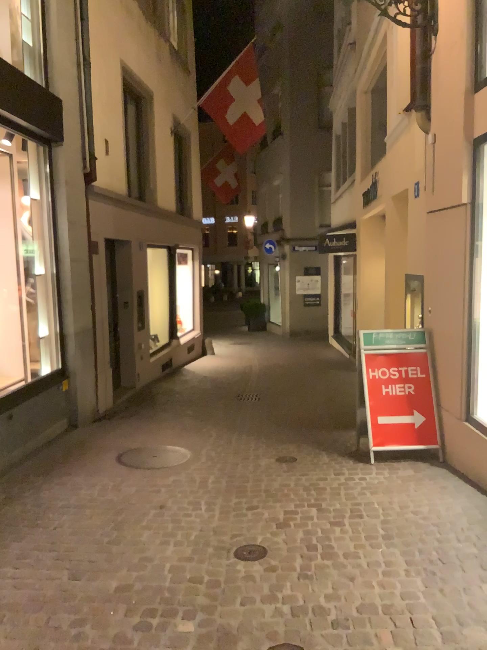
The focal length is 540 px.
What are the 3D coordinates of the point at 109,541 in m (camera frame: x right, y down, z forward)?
(-0.84, 1.40, 3.41)

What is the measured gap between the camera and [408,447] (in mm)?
4832

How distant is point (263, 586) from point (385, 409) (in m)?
2.37

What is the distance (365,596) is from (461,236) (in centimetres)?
282

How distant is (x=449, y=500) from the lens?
12.5 feet

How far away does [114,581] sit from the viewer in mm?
2951

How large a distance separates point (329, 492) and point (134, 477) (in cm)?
161

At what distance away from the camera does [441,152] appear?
4.37m

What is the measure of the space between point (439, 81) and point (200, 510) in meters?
3.74

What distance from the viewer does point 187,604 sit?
9.02 feet

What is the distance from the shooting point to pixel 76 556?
127 inches

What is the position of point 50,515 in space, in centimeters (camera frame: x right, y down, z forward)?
(-133, 137, 378)

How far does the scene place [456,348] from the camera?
4.49 m

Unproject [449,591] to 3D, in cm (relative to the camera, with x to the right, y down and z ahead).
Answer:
(104, 138, 274)

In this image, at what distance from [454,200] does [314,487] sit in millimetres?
2509

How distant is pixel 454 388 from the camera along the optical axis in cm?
452

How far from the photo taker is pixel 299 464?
4.75 metres
